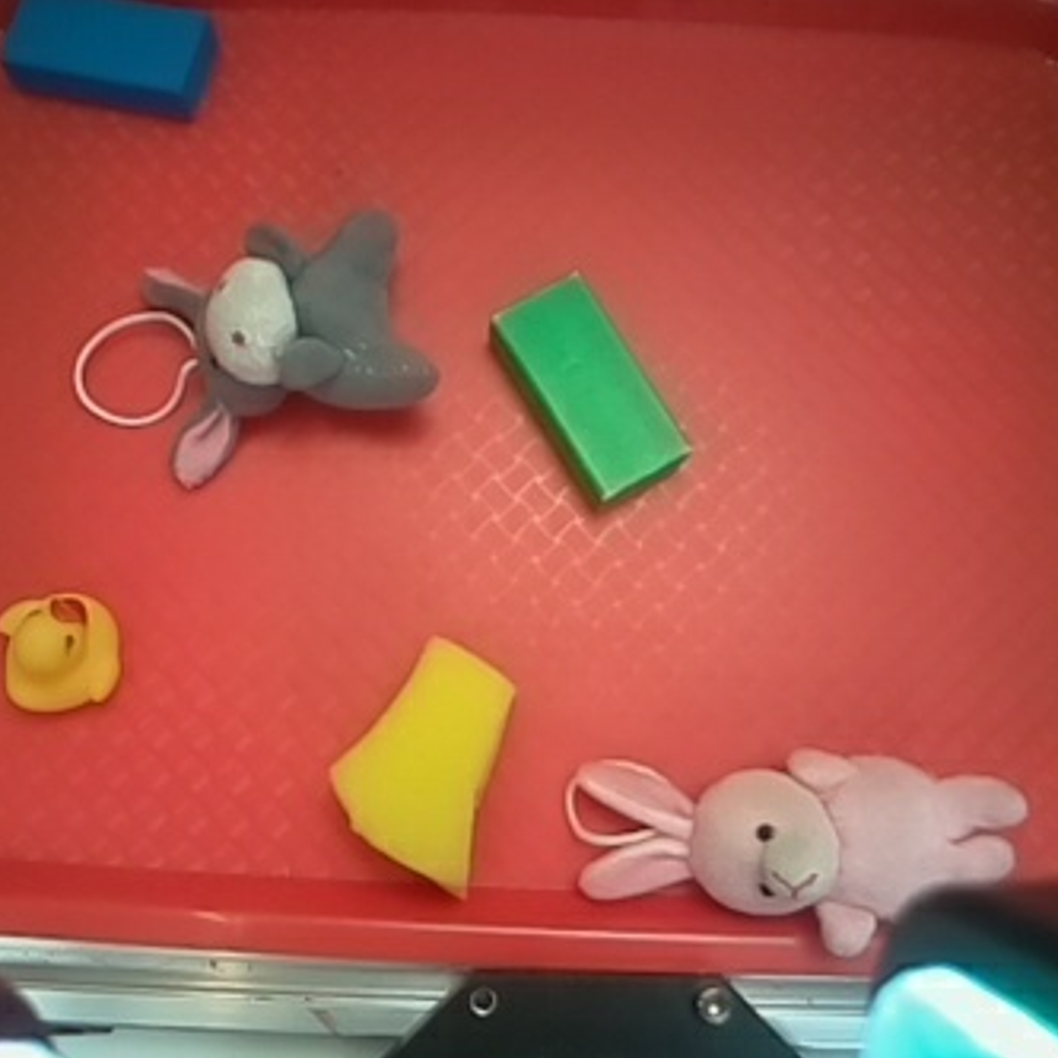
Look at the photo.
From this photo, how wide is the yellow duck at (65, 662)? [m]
About 0.029 meters.

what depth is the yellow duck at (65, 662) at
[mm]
I'd estimate 276 millimeters.

